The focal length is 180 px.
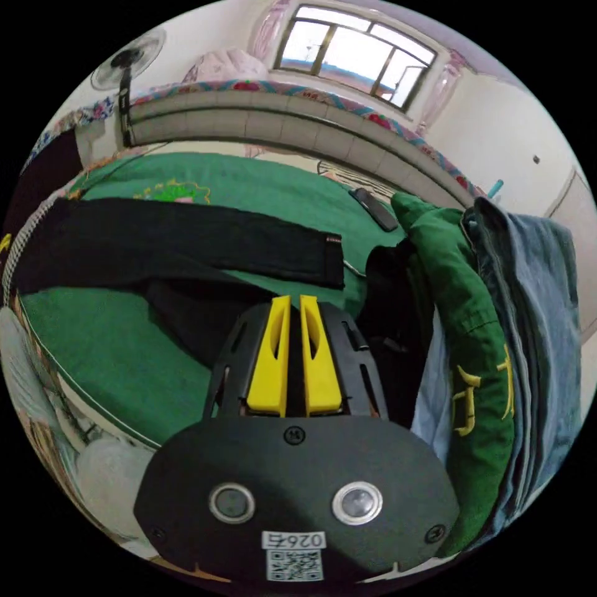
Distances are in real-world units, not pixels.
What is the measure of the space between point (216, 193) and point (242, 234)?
0.186 meters

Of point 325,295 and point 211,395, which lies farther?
point 325,295

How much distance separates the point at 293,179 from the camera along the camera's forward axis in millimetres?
475

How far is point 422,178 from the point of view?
93.7cm

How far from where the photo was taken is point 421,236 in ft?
0.599

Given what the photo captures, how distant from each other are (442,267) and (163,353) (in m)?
0.366

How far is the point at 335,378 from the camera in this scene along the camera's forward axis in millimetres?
68

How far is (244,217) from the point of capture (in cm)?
34.6

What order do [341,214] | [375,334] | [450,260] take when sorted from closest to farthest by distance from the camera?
1. [450,260]
2. [375,334]
3. [341,214]

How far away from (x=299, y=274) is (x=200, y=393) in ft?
0.813

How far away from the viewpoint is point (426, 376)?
5.59 inches

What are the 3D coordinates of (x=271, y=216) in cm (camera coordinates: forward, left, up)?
(36.6, 6.5, 19.2)

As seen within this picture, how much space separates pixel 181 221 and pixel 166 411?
35.9cm

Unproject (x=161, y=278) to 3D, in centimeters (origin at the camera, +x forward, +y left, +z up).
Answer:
(21.4, 20.7, 3.6)

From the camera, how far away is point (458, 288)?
0.128 m

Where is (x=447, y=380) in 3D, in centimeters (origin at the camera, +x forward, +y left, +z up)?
(12.7, -14.6, -7.7)

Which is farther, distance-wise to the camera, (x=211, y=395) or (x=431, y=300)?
(x=431, y=300)

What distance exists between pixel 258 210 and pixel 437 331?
413 mm

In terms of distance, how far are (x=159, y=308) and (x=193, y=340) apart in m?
0.071

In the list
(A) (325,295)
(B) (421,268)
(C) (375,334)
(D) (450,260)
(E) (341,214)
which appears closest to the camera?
(D) (450,260)

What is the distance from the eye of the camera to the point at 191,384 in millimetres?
192

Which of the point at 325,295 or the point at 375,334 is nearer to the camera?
the point at 375,334

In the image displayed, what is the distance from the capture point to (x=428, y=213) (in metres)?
0.192
